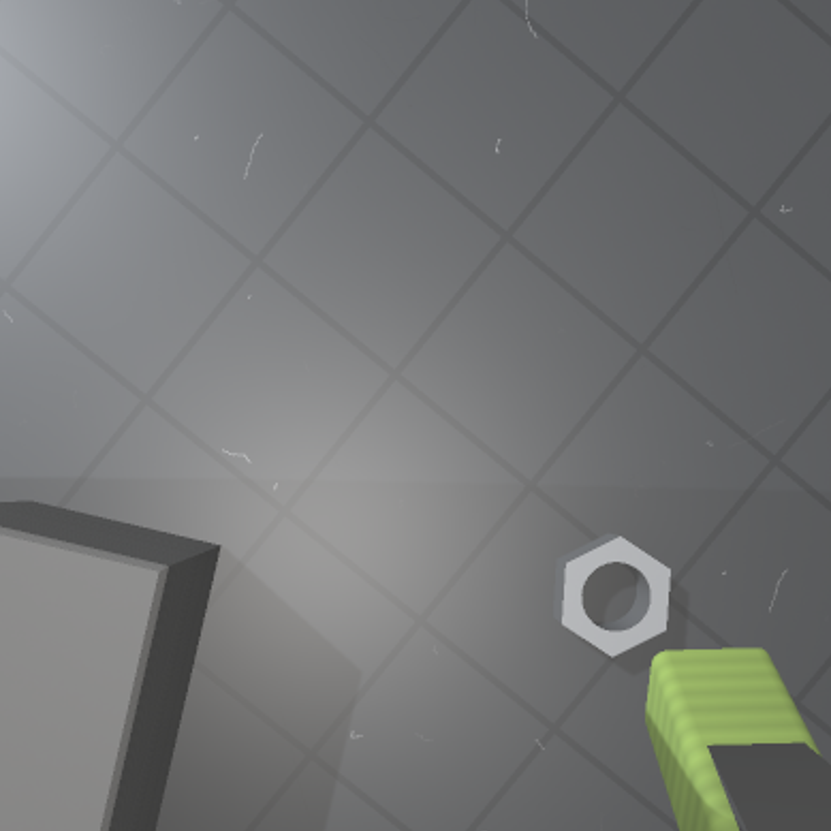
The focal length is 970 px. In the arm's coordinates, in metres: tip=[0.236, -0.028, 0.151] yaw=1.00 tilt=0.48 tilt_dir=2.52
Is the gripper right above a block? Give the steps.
Block: pixel (39, 800)
Spot straight below the gripper: (363, 555)
Error right in the picture ≈ -0.062 m
Error up in the picture ≈ -0.041 m
Picture right, in the arm's axes = (cos(yaw), sin(yaw)) = (cos(1.00), sin(1.00)) = (0.540, 0.841)
Picture up, in the arm's axes = (-sin(yaw), cos(yaw)) = (-0.841, 0.540)
Move = error right × picture right + error up × picture up = -0.062 × (0.540, 0.841) + (-0.041) × (-0.841, 0.540) = (0.001, -0.074) m
New position = tip + move = (0.236, -0.028) + (0.001, -0.074) = (0.237, -0.102) m
Distance to move = √(0.001² + (-0.074)²) = 0.074 m
Lined up (within 0.02 m)? 0.074 ≥ 0.02, so no
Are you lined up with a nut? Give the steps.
Nut: pixel (641, 609)
Spot straight below the gripper: (363, 555)
Error right in the picture ≈ 0.069 m
Error up in the picture ≈ -0.015 m
Picture right, in the arm's axes = (cos(yaw), sin(yaw)) = (cos(1.00), sin(1.00)) = (0.540, 0.841)
Picture up, in the arm's axes = (-sin(yaw), cos(yaw)) = (-0.841, 0.540)
Move = error right × picture right + error up × picture up = 0.069 × (0.540, 0.841) + (-0.015) × (-0.841, 0.540) = (0.050, 0.050) m
New position = tip + move = (0.236, -0.028) + (0.050, 0.050) = (0.286, 0.022) m
Distance to move = √(0.050² + 0.050²) = 0.071 m
Lined up (within 0.02 m)? 0.071 ≥ 0.02, so no
